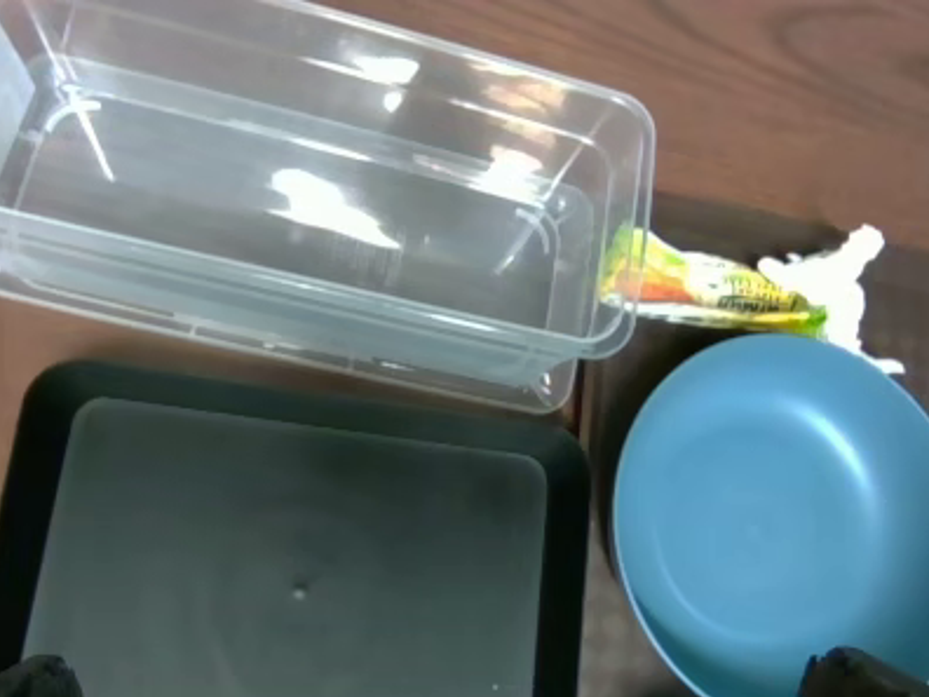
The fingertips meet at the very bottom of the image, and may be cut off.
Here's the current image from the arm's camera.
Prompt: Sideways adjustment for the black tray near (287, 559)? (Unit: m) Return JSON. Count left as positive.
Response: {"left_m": 0.075}

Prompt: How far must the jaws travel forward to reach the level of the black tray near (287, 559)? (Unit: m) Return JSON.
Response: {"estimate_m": 0.243}

